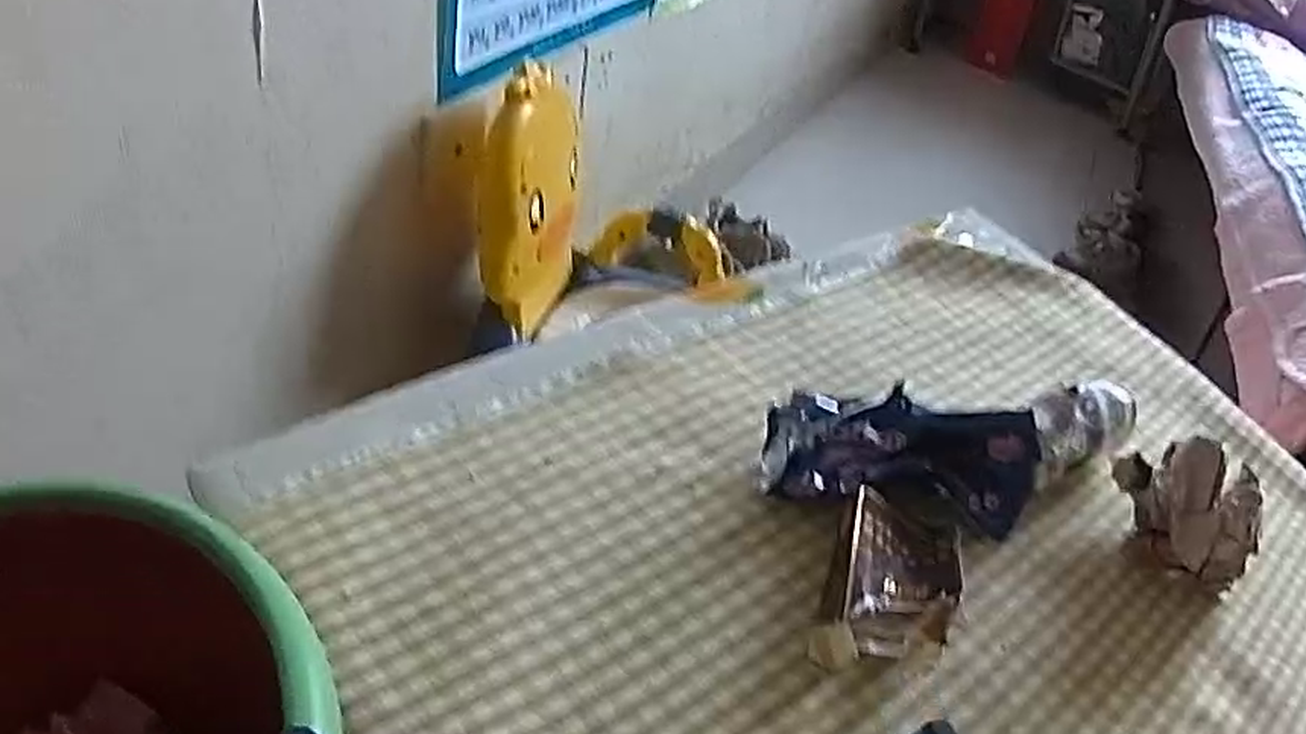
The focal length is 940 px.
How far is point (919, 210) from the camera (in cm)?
159.6
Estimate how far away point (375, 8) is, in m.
0.60
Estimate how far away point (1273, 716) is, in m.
0.34
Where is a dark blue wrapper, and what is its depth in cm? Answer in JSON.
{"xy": [904, 441], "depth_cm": 38.9}
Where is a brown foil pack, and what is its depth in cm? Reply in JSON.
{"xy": [889, 585], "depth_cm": 34.1}
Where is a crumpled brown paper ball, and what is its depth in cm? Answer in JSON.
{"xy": [1192, 502], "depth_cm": 36.1}
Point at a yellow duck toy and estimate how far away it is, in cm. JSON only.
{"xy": [532, 198], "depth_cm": 77.8}
